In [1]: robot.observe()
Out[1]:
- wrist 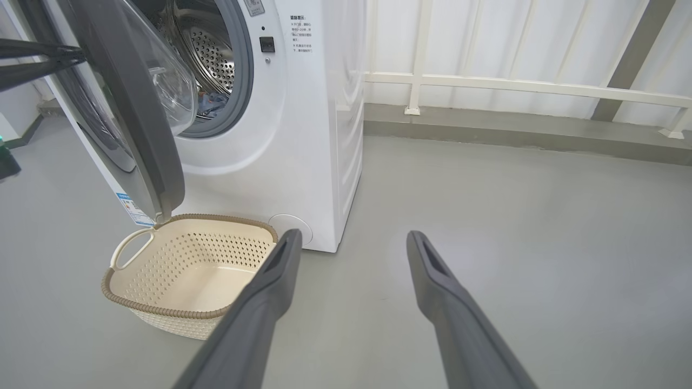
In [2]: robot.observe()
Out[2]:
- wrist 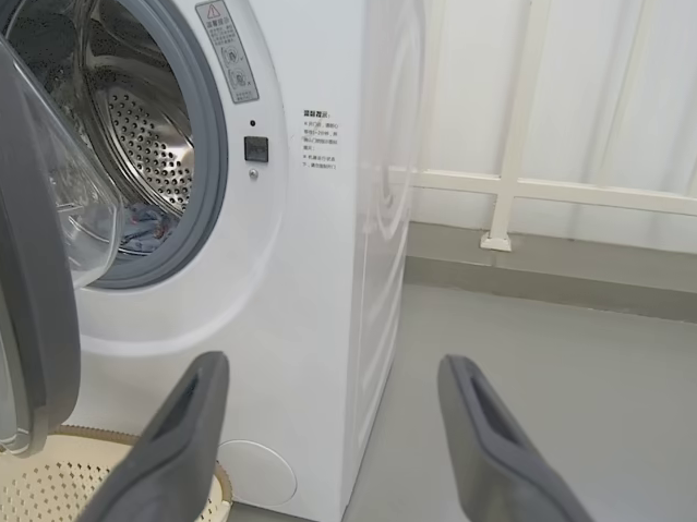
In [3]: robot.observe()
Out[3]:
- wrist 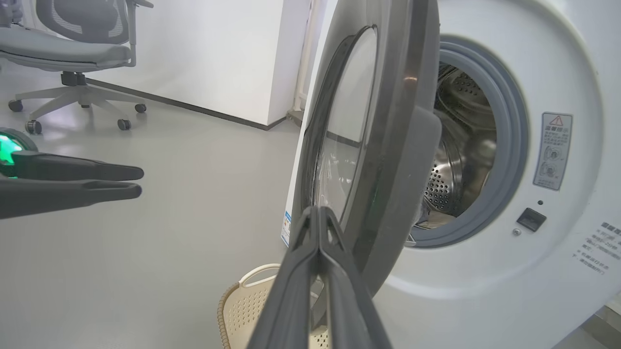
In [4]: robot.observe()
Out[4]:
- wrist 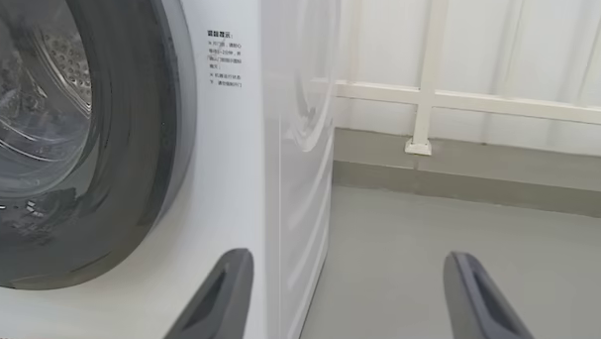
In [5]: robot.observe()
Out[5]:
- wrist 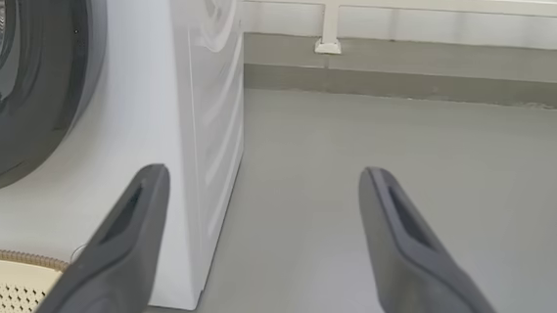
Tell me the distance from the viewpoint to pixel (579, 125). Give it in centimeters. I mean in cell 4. Approximately 132.4 cm.
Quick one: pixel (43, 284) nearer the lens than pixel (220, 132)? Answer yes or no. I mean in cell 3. yes
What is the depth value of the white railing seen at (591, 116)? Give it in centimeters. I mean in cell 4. 117.7 cm, roughly.
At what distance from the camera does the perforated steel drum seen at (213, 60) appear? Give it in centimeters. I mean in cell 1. I'd say 72.1 cm.
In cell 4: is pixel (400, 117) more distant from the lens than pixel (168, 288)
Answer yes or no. yes
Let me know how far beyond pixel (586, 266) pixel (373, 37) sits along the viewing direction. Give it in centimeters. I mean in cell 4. 27.2 cm more distance.
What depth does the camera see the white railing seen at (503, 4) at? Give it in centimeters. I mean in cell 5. The white railing seen at (503, 4) sits about 122.7 cm away.
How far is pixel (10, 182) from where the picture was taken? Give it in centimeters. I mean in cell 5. Maybe 50.1 cm.
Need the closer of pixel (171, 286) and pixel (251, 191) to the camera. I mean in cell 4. I'd say pixel (251, 191).
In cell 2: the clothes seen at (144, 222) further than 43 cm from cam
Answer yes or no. yes
